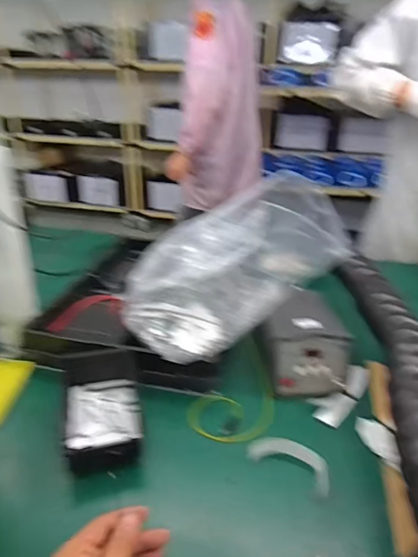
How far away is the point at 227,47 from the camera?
60.42 inches

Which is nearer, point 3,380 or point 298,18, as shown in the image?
point 3,380

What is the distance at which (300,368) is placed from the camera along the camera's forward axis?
0.675 metres

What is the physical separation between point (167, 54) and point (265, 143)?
2.626 ft

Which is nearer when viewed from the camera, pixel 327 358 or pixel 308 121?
pixel 327 358

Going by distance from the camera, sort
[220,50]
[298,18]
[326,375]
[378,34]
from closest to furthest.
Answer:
[326,375], [378,34], [220,50], [298,18]

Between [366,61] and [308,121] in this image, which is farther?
[308,121]

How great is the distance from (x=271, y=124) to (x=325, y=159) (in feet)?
1.320

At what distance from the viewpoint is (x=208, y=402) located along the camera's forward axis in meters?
0.649

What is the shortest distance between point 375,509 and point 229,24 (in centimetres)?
155.8

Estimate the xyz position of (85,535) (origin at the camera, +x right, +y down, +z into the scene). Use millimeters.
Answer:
(-111, 232, 379)

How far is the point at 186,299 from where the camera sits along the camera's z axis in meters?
0.786

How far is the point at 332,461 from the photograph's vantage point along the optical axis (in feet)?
1.829

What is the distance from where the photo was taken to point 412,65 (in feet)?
3.176

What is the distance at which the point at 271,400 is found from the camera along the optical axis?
658 millimetres

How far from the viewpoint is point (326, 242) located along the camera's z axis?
71.9 cm

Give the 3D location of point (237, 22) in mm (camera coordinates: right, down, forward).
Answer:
(102, -929, 1519)

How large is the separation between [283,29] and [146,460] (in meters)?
2.443

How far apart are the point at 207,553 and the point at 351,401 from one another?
0.305 metres

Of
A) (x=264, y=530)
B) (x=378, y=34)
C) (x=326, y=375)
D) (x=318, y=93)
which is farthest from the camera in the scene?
(x=318, y=93)

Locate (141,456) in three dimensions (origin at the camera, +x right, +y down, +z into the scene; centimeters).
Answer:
(-8.9, 23.3, 55.0)

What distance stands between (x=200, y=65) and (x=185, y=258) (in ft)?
3.811

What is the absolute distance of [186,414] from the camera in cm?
62.3
